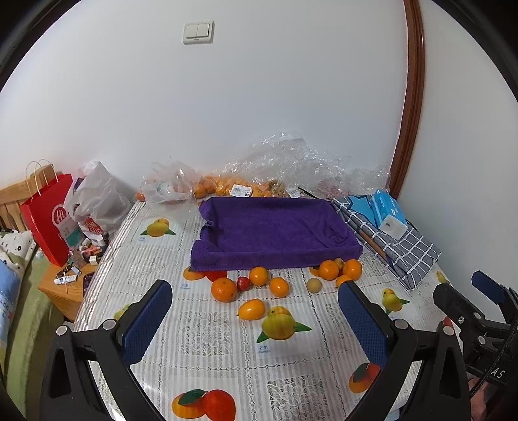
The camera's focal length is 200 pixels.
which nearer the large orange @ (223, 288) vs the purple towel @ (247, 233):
large orange
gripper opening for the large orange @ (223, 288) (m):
0.041
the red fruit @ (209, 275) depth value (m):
0.348
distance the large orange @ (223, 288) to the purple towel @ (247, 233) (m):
0.178
